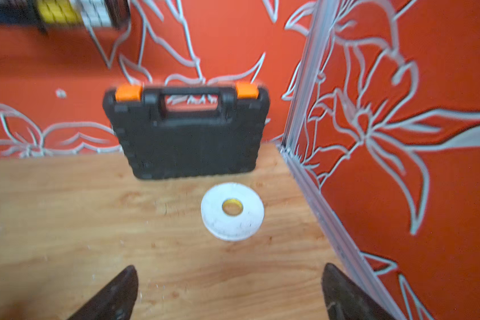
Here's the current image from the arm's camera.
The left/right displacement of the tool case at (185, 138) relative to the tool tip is 8 cm left.
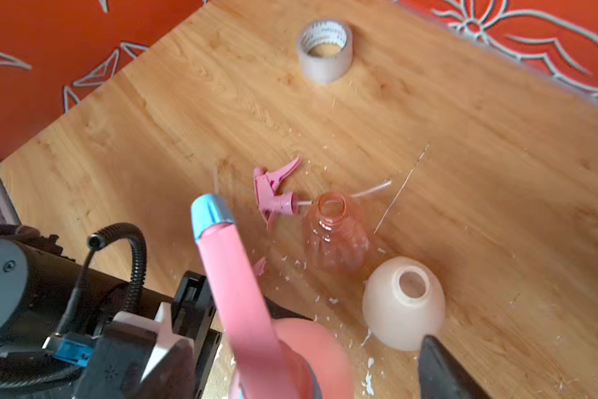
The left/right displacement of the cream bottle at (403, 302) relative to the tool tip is 8 cm right.
